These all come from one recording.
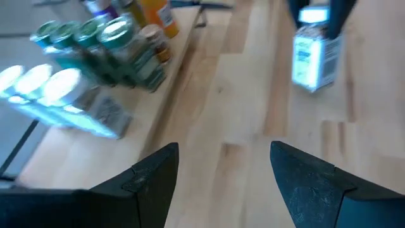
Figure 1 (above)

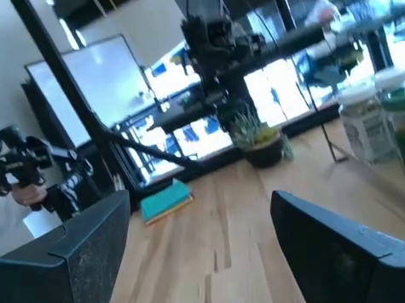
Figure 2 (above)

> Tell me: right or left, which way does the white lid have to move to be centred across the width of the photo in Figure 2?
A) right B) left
B
